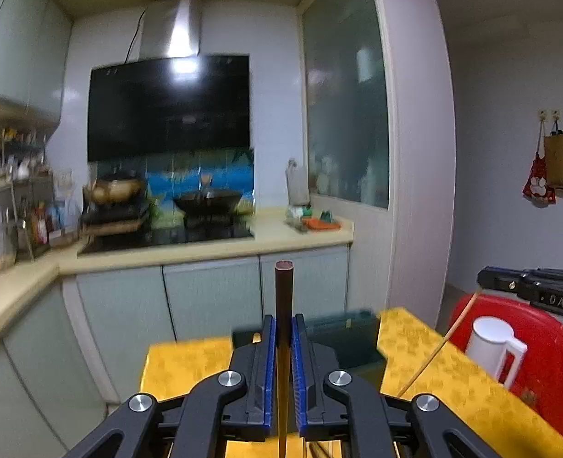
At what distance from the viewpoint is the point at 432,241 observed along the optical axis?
3.111ft

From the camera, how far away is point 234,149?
149.8cm

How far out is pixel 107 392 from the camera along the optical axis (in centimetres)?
97.3

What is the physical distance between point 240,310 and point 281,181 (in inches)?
32.25

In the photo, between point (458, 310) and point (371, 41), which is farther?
point (371, 41)

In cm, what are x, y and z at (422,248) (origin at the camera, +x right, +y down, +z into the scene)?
(51.5, 6.2, 93.8)

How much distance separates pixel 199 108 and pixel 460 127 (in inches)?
78.37

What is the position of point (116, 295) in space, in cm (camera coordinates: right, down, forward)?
(-62.5, 23.8, 91.7)

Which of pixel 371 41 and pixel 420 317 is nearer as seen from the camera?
pixel 371 41

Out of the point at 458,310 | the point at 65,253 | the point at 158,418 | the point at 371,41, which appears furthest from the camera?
the point at 65,253

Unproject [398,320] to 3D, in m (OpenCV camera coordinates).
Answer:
(0.304, 0.231, 0.658)

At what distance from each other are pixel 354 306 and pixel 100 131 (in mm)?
1468

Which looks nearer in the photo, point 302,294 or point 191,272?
point 191,272

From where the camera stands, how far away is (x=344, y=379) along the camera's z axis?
71 mm

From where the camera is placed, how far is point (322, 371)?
3.09 inches

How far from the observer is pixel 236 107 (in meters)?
1.333

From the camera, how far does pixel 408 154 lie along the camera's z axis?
84.8 centimetres

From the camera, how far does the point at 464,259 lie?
6.567 ft

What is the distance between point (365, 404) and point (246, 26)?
6.002 feet

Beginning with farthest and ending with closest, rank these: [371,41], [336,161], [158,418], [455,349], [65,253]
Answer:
[336,161] > [65,253] > [371,41] > [455,349] > [158,418]

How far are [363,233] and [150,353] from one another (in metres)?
0.856

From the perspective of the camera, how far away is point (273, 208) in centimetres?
162.7

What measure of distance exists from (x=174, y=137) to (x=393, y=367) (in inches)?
51.60
